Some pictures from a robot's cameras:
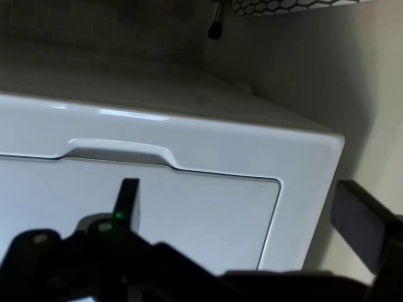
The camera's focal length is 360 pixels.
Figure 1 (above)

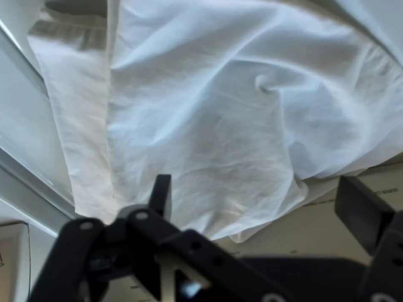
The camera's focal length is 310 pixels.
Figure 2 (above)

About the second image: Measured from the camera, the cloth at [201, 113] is 23.9 cm away.
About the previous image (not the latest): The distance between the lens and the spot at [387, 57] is 55.2 cm.
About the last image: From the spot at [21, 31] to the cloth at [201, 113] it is 14.3 cm.
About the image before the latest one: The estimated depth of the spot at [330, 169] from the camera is 58.2 cm.
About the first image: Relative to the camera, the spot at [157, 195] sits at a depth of 51.8 cm.
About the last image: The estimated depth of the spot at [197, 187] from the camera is 26.7 cm.
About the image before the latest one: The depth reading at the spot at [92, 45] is 116.6 cm.
